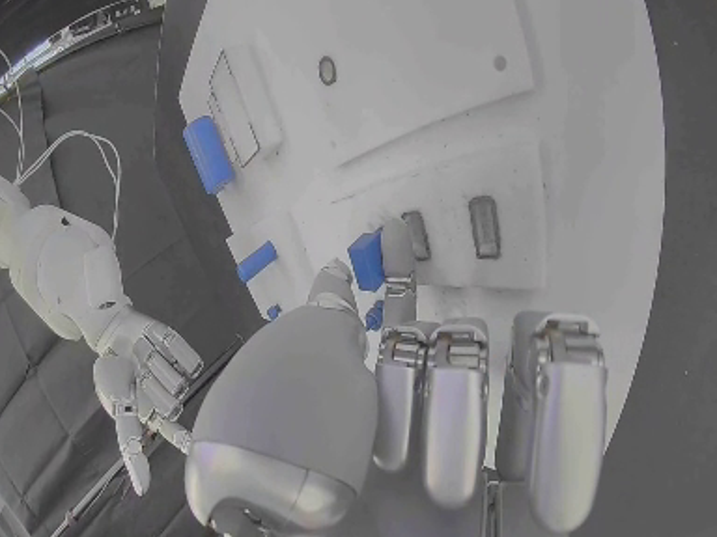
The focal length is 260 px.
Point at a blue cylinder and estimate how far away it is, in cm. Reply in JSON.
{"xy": [202, 137], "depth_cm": 19.9}
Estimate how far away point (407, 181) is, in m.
0.114
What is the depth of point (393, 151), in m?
0.120
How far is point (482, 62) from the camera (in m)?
0.069
